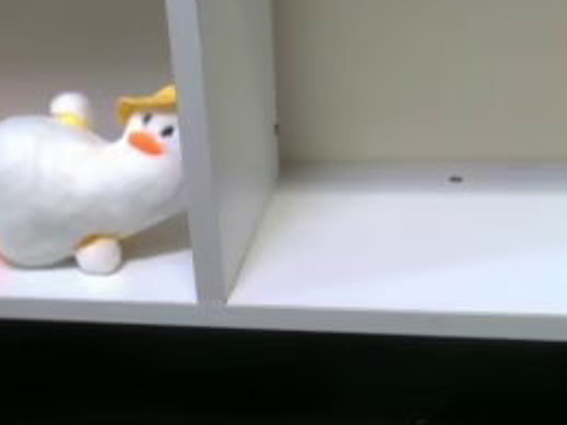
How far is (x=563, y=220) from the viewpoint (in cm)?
38.1

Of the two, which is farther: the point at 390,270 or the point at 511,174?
the point at 511,174

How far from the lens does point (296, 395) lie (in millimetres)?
392

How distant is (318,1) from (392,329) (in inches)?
9.05

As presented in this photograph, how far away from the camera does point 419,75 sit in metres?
0.460

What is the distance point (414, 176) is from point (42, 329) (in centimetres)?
26.3

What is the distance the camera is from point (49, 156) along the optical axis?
0.330 metres

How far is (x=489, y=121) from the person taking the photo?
465 mm

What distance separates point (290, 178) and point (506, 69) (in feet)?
0.476

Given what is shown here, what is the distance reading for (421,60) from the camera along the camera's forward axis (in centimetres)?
45.7

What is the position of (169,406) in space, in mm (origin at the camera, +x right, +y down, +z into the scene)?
(-63, 108, 387)

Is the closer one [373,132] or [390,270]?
[390,270]

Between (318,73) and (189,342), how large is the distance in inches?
7.42

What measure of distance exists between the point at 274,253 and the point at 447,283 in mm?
86

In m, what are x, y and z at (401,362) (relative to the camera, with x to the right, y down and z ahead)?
(0.068, 0.087, 0.416)

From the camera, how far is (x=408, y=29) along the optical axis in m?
0.451

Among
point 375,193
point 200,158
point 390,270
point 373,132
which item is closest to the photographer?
point 200,158

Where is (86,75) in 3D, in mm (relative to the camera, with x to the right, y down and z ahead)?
(-129, -89, 468)

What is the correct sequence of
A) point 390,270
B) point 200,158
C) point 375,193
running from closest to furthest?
point 200,158
point 390,270
point 375,193

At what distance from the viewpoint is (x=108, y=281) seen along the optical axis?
0.327m

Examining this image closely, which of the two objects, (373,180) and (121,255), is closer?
(121,255)

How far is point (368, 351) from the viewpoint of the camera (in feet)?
1.407

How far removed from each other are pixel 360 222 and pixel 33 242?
17.0 centimetres
